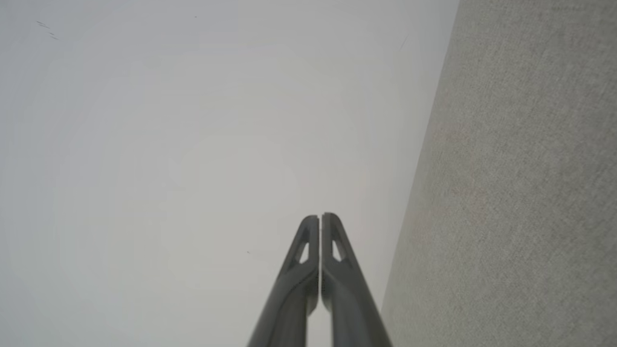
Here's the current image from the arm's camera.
camera-to-spot at x=81, y=308 distance (m): 0.80
depth diff the spot at x=268, y=118 - the spot at x=507, y=3 (m): 0.37
less depth (the spot at x=495, y=192 vs the spot at x=403, y=257): spot at x=495, y=192
depth to the spot at x=518, y=274 (m): 0.20
camera range to the spot at x=218, y=72 (m): 0.54
